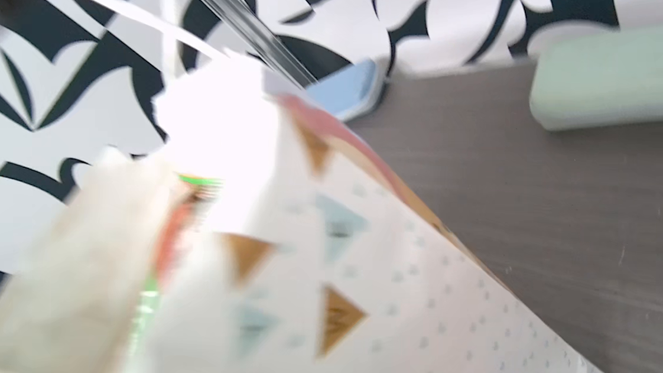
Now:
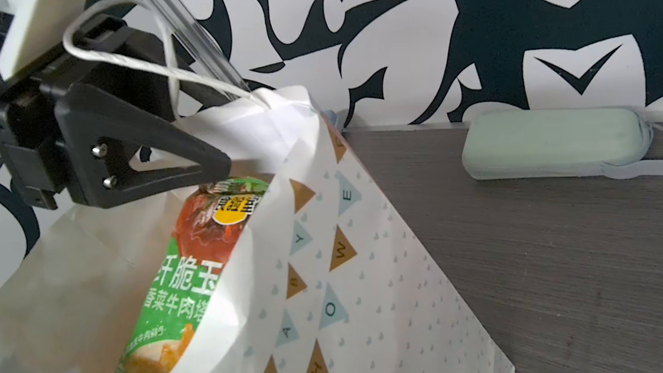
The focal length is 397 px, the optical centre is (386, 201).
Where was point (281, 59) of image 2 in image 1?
[309, 6]
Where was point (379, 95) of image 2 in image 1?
[423, 33]
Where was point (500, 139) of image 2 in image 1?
[580, 75]
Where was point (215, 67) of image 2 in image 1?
[243, 25]
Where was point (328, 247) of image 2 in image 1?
[320, 330]
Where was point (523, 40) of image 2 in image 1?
out of view
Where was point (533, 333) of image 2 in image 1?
[638, 336]
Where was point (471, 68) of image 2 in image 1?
out of view
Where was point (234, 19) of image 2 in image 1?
out of view
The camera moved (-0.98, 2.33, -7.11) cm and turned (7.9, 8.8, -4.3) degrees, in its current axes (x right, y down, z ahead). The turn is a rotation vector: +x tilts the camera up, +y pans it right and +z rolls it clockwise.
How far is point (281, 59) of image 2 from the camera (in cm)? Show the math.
Match in image 1: (309, 6)
Lens distortion: small, but non-square pixels can throw off triangulation
Depth by eye ≈ 66.4 cm
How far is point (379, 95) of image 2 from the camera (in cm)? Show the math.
Match in image 1: (423, 33)
Lens distortion: small, but non-square pixels can throw off triangulation
Depth by eye ≈ 62.0 cm
